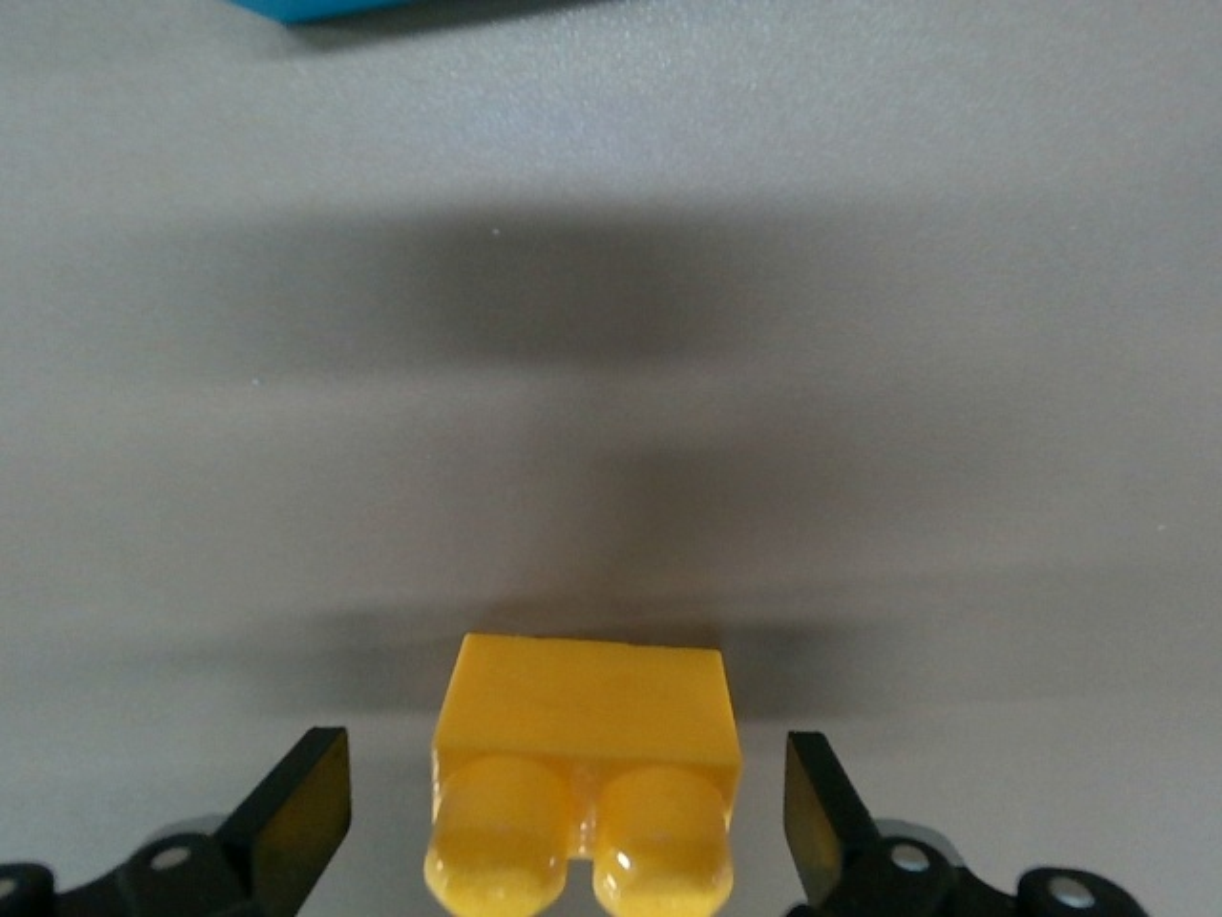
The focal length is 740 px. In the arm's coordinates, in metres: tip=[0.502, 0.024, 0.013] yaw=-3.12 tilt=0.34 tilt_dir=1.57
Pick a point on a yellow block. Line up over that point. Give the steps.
Yellow block: pixel (583, 774)
Going straight down, the gripper lands at: (570, 746)
Error right in the image ≈ 0.004 m
Error up in the image ≈ 0.009 m (measured in the arm's xy plane; from this camera angle, the point appears below the landing spot)
Image right, in the arm's axes = (cos(yaw), sin(yaw)) = (cos(-3.12), sin(-3.12)) = (-1.000, -0.022)
Image up, in the arm's axes = (-sin(yaw), cos(yaw)) = (0.022, -1.000)
Move = error right · image right + error up · image up = 0.004 · (-1.000, -0.022) + 0.009 · (0.022, -1.000) = (-0.004, -0.009) m
Target = tip + move = (0.502, 0.024) + (-0.004, -0.009) = (0.498, 0.015) m
Distance to move = √((-0.004)² + (-0.009)²) = 0.010 m
Lined up already (within 0.02 m)? 0.010 < 0.02, so yes
